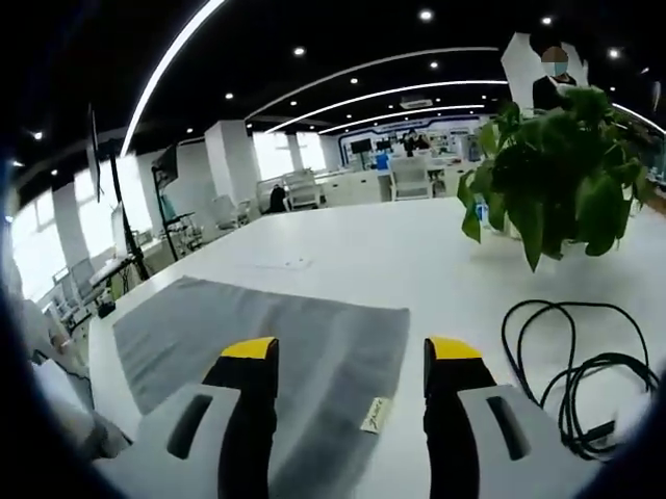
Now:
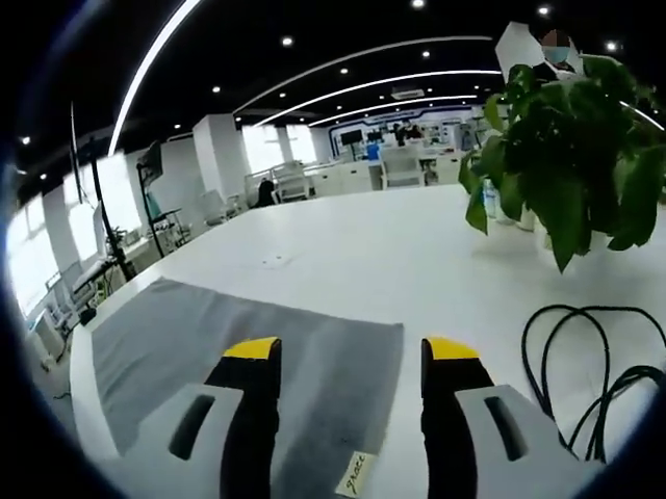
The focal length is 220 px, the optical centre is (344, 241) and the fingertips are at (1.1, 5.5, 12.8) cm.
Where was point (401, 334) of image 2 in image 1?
[408, 316]
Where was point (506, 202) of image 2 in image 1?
[493, 216]
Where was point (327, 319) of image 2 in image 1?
[346, 307]
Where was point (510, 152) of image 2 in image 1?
[496, 176]
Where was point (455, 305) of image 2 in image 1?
[450, 298]
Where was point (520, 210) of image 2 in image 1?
[503, 224]
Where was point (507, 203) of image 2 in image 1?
[494, 217]
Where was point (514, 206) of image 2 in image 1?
[499, 220]
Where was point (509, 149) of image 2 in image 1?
[495, 174]
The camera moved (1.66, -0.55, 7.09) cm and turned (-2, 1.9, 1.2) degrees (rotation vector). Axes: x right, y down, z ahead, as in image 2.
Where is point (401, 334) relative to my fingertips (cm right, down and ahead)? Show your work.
Same point in image 1: (408, 316)
Lens distortion: too large to triangulate
Depth ≈ 21.2 cm
Right of the camera ≈ 6.0 cm
Down from the camera ≈ 9.8 cm
Offset = (right, down, depth) - fingertips = (6.0, 9.8, 21.2) - (1.1, 5.5, 12.8) = (4.9, 4.3, 8.4) cm
Between the fingers? no
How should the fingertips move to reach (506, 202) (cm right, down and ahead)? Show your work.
Same point in image 1: (493, 216)
Lens distortion: too large to triangulate
Depth ≈ 21.1 cm
Right of the camera ≈ 19.6 cm
Down from the camera ≈ -4.8 cm
Offset = (right, down, depth) - fingertips = (19.6, -4.8, 21.1) - (1.1, 5.5, 12.8) = (18.5, -10.3, 8.3) cm
Between the fingers? no
